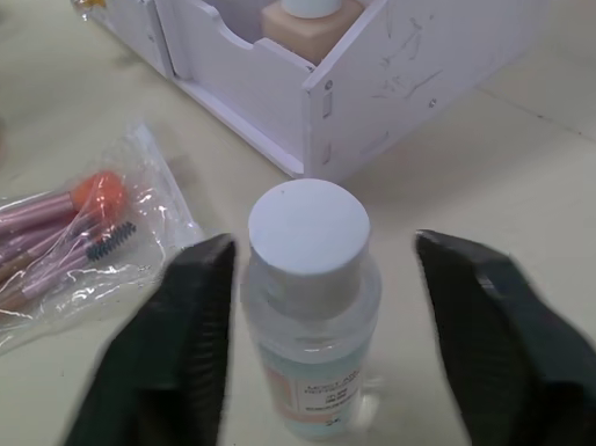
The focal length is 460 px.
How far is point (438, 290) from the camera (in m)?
0.099
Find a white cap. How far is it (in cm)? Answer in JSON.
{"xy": [307, 224], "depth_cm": 8.5}
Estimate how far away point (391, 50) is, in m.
0.186
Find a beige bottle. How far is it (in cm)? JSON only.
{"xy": [313, 13], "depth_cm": 17.9}
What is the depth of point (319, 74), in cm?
16.9
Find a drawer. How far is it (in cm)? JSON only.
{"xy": [128, 15], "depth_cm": 26.6}
